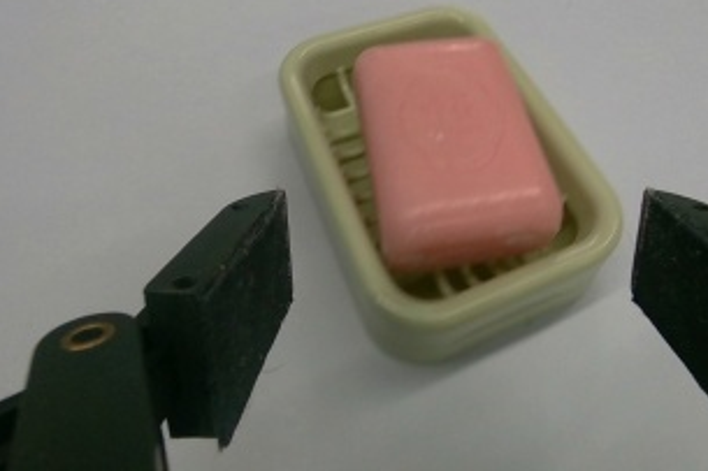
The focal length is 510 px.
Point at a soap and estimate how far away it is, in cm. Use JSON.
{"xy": [456, 151], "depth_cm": 15.0}
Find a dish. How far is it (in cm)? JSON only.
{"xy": [463, 325], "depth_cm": 14.2}
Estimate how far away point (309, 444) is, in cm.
14.7
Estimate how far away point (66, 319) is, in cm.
16.5
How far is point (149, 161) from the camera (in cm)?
19.9
